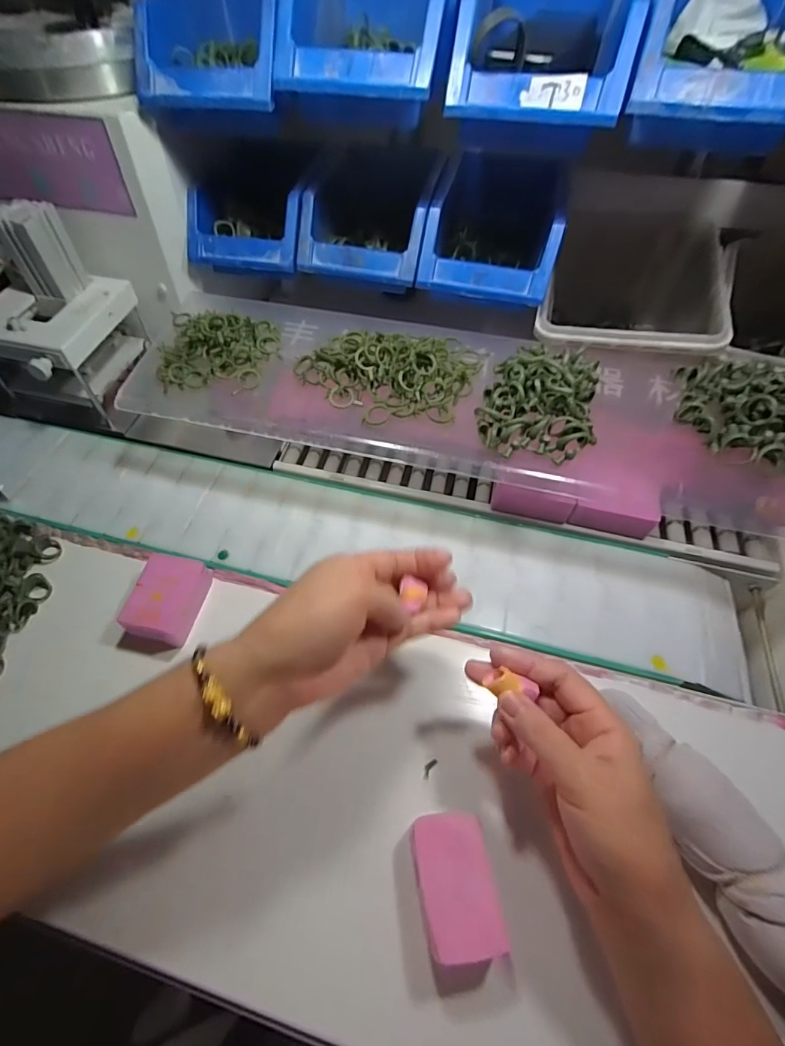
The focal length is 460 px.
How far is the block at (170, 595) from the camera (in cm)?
39.5
